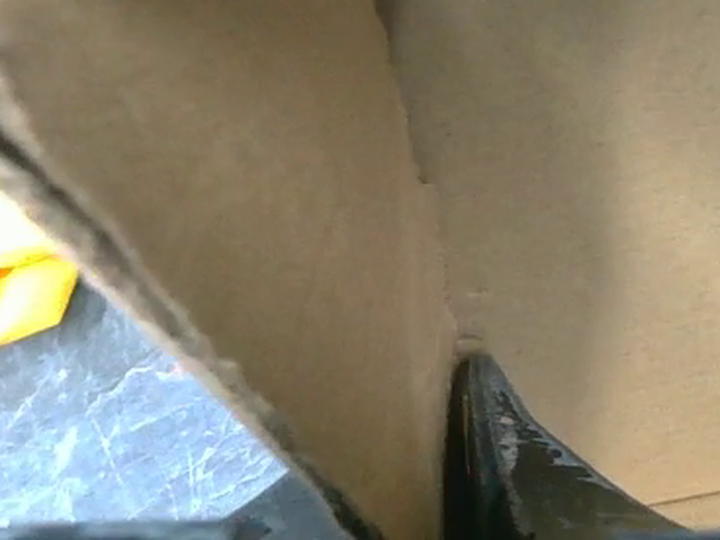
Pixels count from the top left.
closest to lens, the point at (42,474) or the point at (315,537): the point at (315,537)
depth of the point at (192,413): 40 cm
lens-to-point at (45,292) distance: 43 cm
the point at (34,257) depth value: 43 cm
